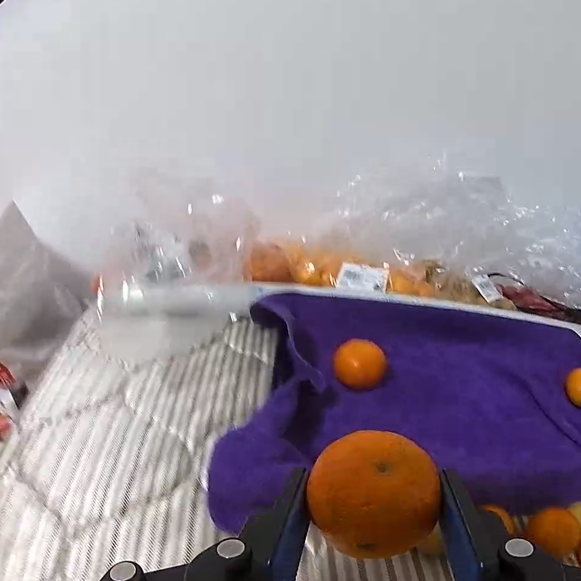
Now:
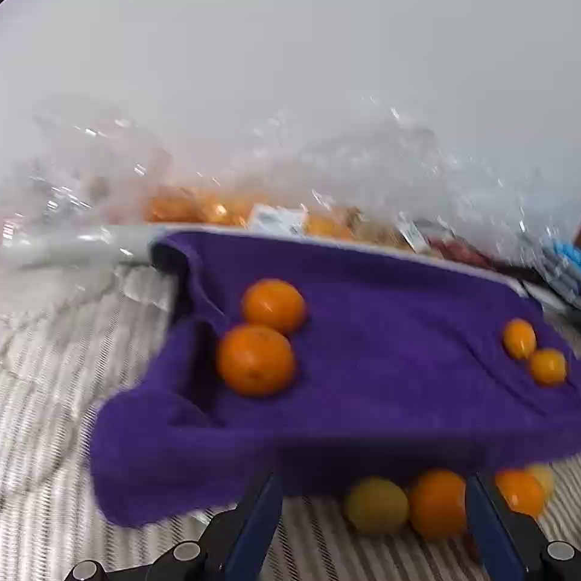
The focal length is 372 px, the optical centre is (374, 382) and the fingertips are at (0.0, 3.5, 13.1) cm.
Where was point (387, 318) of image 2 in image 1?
[460, 369]
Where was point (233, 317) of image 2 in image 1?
[326, 372]
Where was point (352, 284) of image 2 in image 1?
[428, 338]
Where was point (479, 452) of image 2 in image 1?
[531, 489]
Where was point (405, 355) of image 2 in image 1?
[474, 402]
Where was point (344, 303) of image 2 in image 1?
[421, 356]
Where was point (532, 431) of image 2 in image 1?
out of view
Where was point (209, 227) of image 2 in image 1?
[301, 288]
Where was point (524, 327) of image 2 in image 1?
out of view
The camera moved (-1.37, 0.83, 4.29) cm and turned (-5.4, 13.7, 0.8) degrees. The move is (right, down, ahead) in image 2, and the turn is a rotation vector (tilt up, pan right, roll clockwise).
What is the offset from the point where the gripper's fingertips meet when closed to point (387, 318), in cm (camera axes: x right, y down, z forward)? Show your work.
In image 1: (460, 369)
Lens distortion: too large to triangulate
Depth by eye ≈ 30.5 cm
Right of the camera = (x - centre x) * depth / focal length = (387 - 374) * 30.5 / 372 = 1.1 cm
Down from the camera = (y - centre y) * depth / focal length = (318 - 382) * 30.5 / 372 = -5.2 cm
From the fingertips = (right, down, depth) - fingertips = (1.1, -5.2, 30.5) - (0.0, 3.5, 13.1) = (1.1, -8.7, 17.4) cm
Between the fingers? no
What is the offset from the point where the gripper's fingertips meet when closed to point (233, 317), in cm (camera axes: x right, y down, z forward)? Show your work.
In image 1: (326, 372)
Lens distortion: too large to triangulate
Depth by eye ≈ 23.9 cm
Right of the camera ≈ -9.7 cm
Down from the camera ≈ -4.5 cm
From the fingertips = (right, down, depth) - fingertips = (-9.7, -4.5, 23.9) - (0.0, 3.5, 13.1) = (-9.7, -8.0, 10.8) cm
Between the fingers? no
